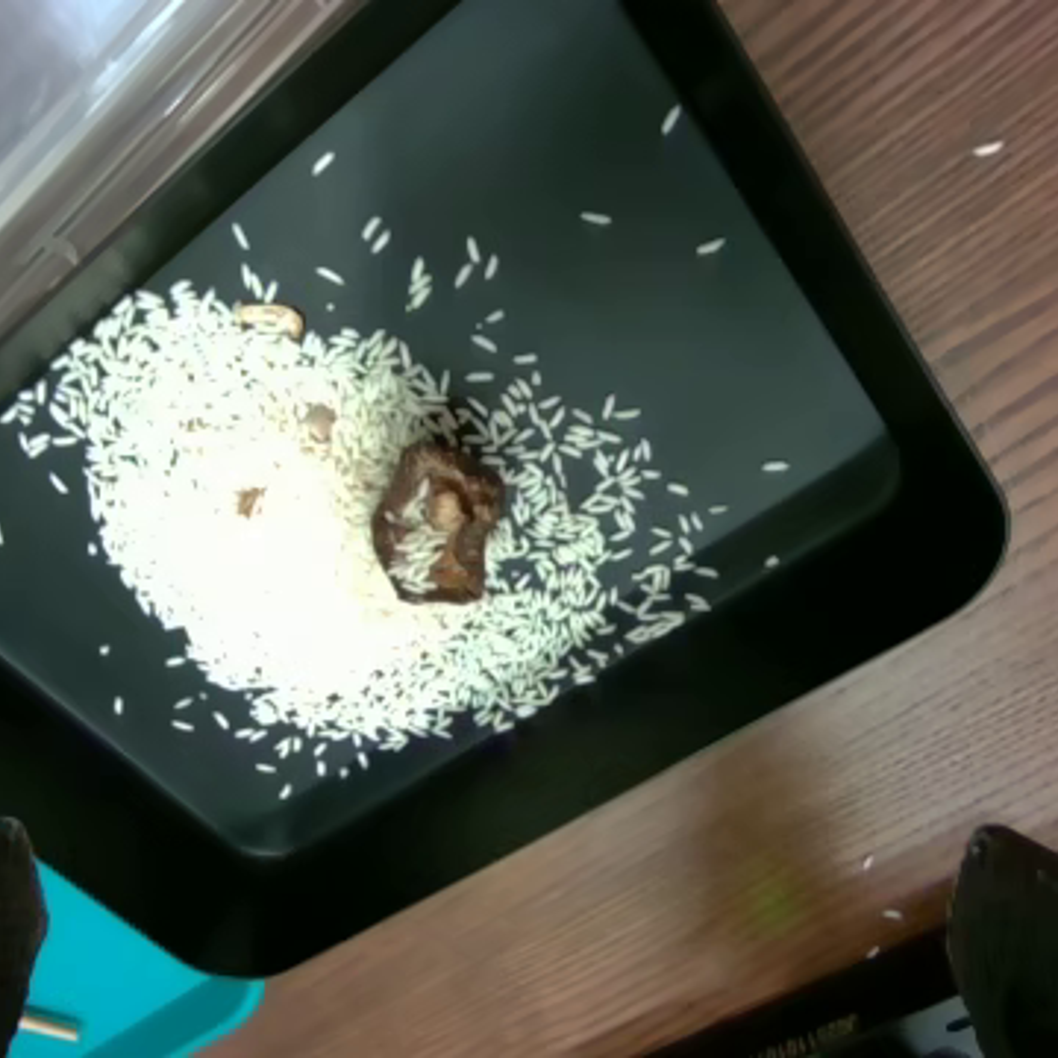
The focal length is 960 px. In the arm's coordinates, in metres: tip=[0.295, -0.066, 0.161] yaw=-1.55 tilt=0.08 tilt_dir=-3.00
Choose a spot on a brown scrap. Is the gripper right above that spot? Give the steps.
Brown scrap: at (436, 518)
Where the gripper would land: (489, 347)
Gap right in the picture ≈ -0.014 m
Gap up in the picture ≈ -0.038 m
Picture right, in the arm's axes = (cos(yaw), sin(yaw)) = (cos(-1.55), sin(-1.55)) = (0.021, -1.000)
Picture up, in the arm's axes = (-sin(yaw), cos(yaw)) = (1.000, 0.021)
Move = gap right × picture right + gap up × picture up = -0.014 × (0.021, -1.000) + (-0.038) × (1.000, 0.021) = (-0.038, 0.013) m
Goal = tip + move = (0.295, -0.066) + (-0.038, 0.013) = (0.257, -0.053) m
Length of the move = √((-0.038)² + 0.013²) = 0.040 m
Lined up (within 0.02 m)? 0.040 ≥ 0.02, so no
